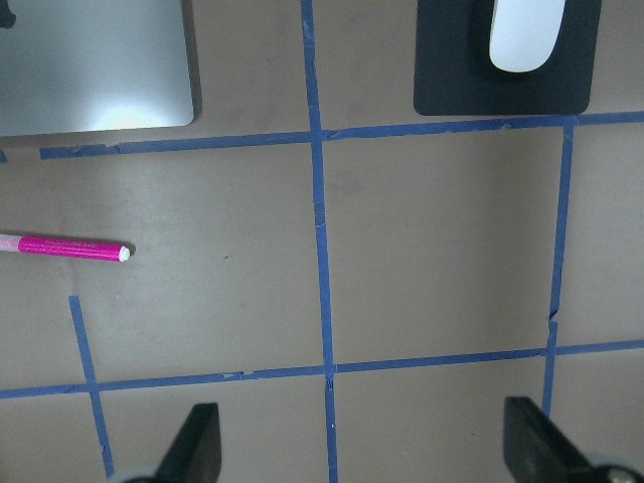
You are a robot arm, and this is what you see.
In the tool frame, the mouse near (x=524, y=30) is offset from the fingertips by 15.8 centimetres right, 21.6 centimetres up and 25.5 centimetres forward.
